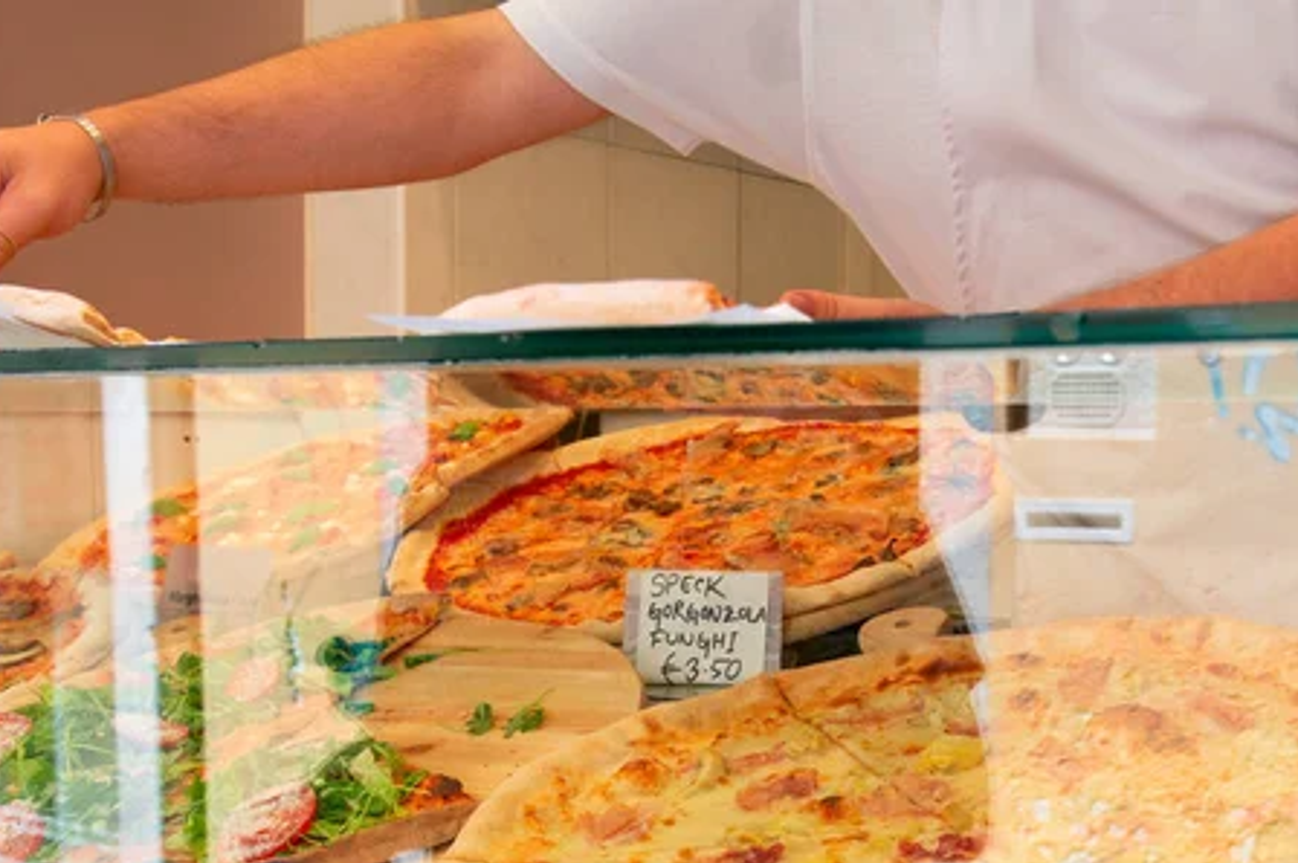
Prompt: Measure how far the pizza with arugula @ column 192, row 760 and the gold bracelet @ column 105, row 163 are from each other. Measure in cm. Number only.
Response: 41.6

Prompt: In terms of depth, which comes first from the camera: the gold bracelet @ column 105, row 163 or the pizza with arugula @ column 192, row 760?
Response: pizza with arugula

